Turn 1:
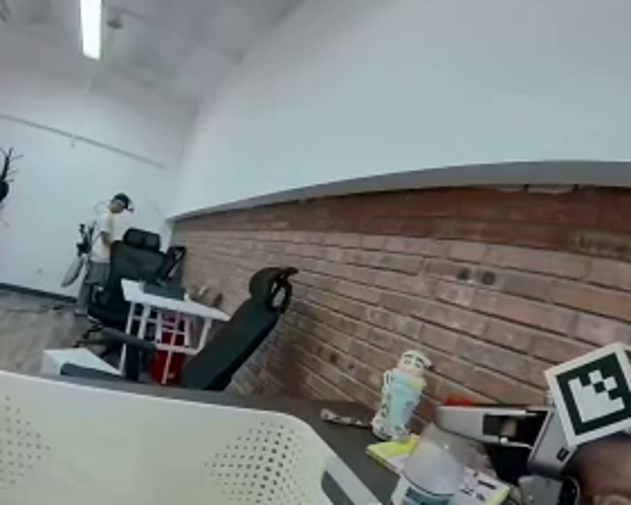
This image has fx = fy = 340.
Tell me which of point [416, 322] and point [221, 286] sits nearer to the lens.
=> point [416, 322]
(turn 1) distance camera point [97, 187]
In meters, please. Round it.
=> 4.1m
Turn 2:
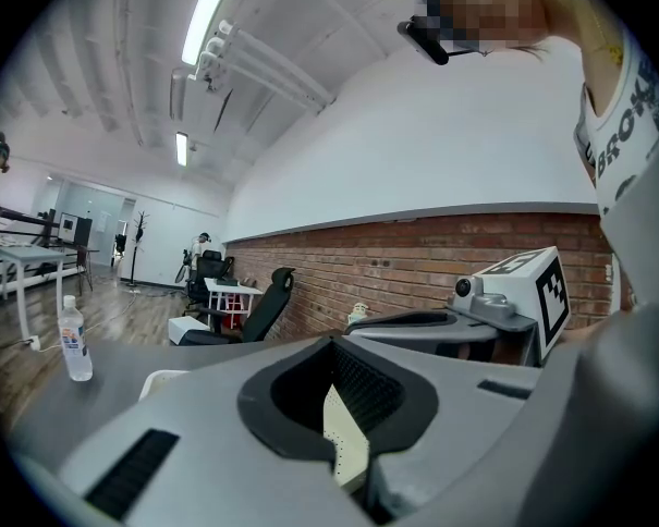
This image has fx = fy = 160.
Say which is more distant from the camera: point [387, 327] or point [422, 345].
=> point [387, 327]
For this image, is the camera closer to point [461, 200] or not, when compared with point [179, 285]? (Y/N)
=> Y
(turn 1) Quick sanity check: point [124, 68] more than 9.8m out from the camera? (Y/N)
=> N
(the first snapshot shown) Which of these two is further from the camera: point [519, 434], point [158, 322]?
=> point [158, 322]
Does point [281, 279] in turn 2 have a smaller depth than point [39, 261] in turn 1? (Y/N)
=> Y
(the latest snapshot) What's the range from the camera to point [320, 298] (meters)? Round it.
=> 1.2m
